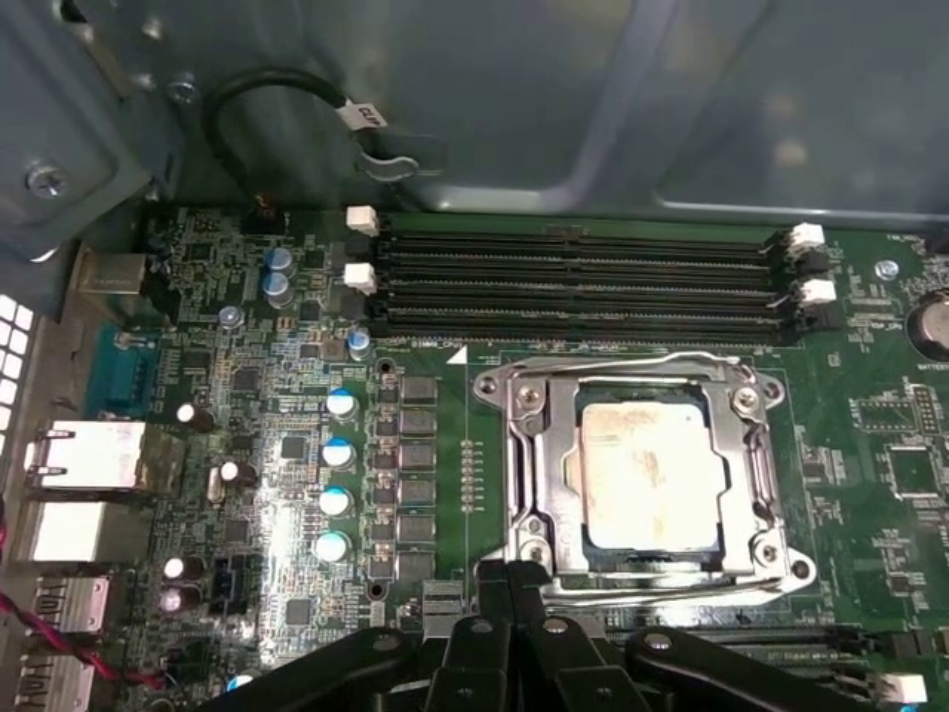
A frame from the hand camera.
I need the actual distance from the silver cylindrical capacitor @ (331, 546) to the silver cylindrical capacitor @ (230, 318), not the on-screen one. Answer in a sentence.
The vector from the silver cylindrical capacitor @ (331, 546) to the silver cylindrical capacitor @ (230, 318) has a length of 7.9 cm.
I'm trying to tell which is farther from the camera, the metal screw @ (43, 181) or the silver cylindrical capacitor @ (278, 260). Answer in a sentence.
Comparing the metal screw @ (43, 181) with the silver cylindrical capacitor @ (278, 260), the object at greater depth is the silver cylindrical capacitor.
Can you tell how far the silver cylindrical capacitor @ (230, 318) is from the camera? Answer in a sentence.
The camera's distance to the silver cylindrical capacitor @ (230, 318) comes out to 18.5 cm.
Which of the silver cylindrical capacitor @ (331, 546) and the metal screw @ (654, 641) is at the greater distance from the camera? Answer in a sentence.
Comparing the silver cylindrical capacitor @ (331, 546) with the metal screw @ (654, 641), the object at greater depth is the silver cylindrical capacitor.
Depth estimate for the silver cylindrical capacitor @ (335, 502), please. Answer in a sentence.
The z-distance from the camera to the silver cylindrical capacitor @ (335, 502) is 16.4 cm.
